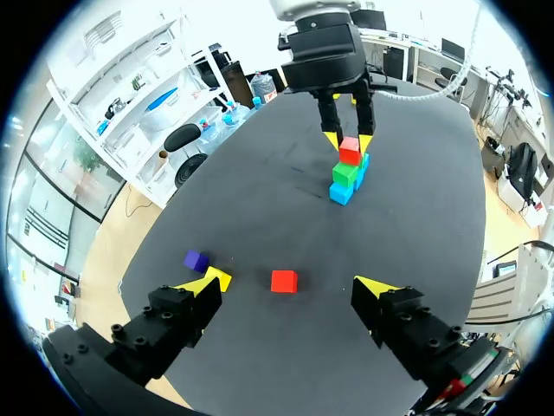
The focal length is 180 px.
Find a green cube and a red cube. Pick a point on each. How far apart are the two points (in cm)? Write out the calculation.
Green cube: pixel (344, 173), depth ≈ 25.5 cm
Red cube: pixel (283, 279), depth ≈ 23.3 cm
Offset in the image plane ≈ 17.2 cm
Depth offset = 25.5 - 23.3 = 2.2 cm
Straight-line distance = sqrt(offset in the image plane^2 + depth offset^2) = sqrt(17.2^2 + 2.2^2) = 17.3 cm
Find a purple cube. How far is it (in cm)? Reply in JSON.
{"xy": [195, 260], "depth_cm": 27.8}
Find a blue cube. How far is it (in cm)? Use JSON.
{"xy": [341, 194], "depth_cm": 27.7}
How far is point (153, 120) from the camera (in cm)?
105.2
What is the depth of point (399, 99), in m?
0.420
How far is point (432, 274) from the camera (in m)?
0.202
